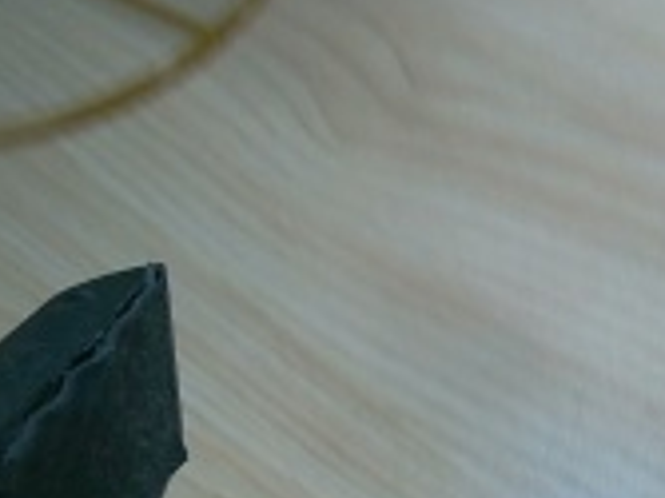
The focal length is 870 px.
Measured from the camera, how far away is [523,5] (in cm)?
24.7

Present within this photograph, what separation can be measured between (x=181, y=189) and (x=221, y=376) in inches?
2.34

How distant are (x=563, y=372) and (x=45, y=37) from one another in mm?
197

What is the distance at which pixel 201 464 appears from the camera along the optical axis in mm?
180

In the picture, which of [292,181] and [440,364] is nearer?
[440,364]

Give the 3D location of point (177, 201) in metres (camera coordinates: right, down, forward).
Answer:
(-0.039, -0.012, 0.228)

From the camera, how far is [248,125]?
0.240 metres

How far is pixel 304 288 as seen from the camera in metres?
0.202

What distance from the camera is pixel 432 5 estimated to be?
0.255m

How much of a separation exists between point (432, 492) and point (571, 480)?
0.088 feet

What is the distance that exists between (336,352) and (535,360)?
0.043 meters

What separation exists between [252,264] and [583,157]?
84 mm

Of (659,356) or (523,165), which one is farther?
(523,165)

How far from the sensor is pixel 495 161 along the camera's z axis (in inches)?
8.38

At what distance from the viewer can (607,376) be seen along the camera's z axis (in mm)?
171

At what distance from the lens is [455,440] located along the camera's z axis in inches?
6.70

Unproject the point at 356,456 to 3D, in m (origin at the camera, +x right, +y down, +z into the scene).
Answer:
(0.005, 0.041, 0.173)

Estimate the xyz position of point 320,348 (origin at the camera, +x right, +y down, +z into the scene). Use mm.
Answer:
(-2, 22, 191)

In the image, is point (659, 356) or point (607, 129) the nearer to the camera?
point (659, 356)

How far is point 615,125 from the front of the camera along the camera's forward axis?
0.212 meters

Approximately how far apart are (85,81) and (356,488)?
15.6cm
